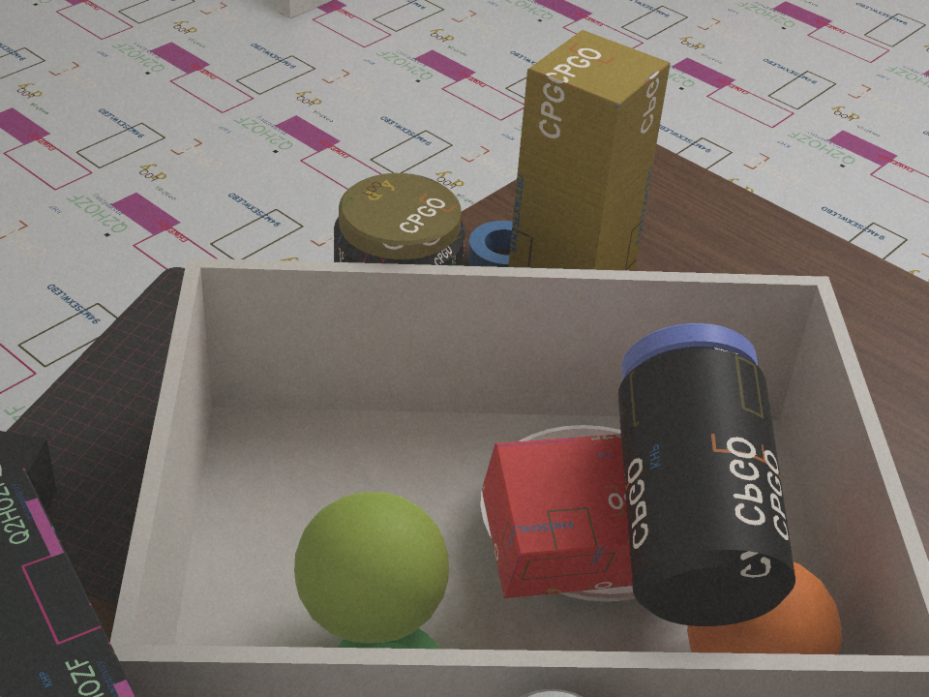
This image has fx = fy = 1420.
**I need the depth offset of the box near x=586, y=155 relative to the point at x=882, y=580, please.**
6.5 in

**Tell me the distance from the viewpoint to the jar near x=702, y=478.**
27.0 in

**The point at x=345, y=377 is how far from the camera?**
36.4 in

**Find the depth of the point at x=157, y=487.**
28.5 in

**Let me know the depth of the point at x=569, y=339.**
35.8 in

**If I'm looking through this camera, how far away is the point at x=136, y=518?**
27.9 in

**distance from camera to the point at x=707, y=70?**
101.3 in

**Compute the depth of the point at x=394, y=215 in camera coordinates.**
35.1 in

